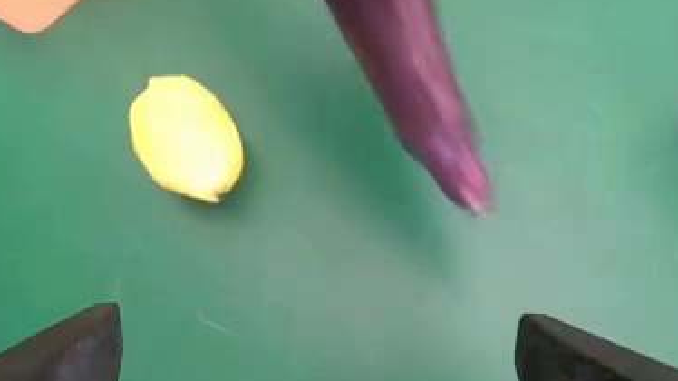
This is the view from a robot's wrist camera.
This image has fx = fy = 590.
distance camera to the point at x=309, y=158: 12 inches
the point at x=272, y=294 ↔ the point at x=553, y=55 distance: 7 inches
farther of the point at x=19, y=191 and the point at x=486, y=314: the point at x=19, y=191
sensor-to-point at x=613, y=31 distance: 12 inches
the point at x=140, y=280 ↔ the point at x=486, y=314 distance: 7 inches
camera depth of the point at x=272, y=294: 11 inches
